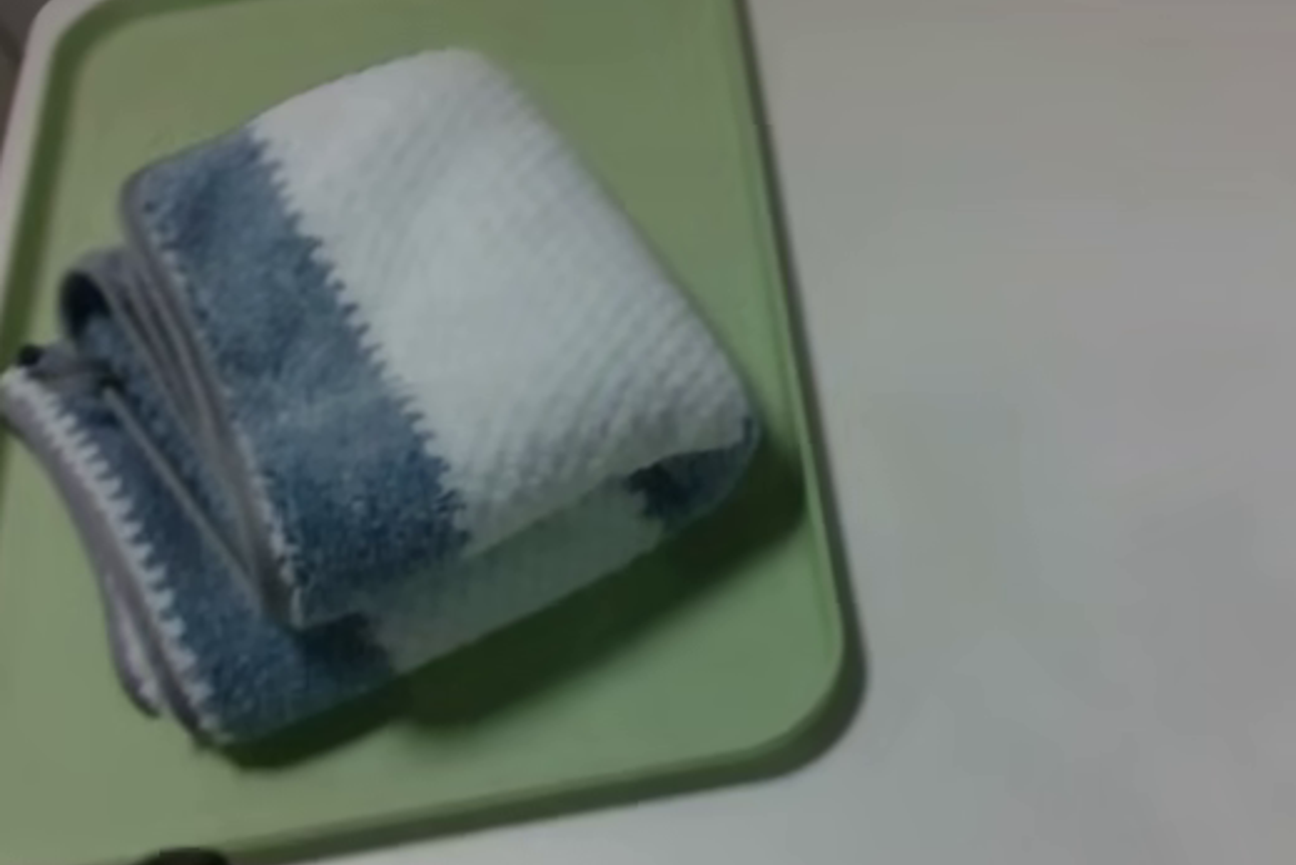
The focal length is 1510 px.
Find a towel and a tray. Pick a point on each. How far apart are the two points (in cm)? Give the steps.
Towel: at (380, 387), depth ≈ 38.8 cm
Tray: at (701, 669), depth ≈ 42.1 cm
Gap across the image ≈ 10.9 cm
Depth gap = 42.1 - 38.8 = 3.3 cm
Distance = sqrt(gap across the image^2 + depth gap^2) = sqrt(10.9^2 + 3.3^2) = 11.4 cm
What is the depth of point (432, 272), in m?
0.410
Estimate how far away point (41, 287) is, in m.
0.533
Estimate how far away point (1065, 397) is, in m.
0.467
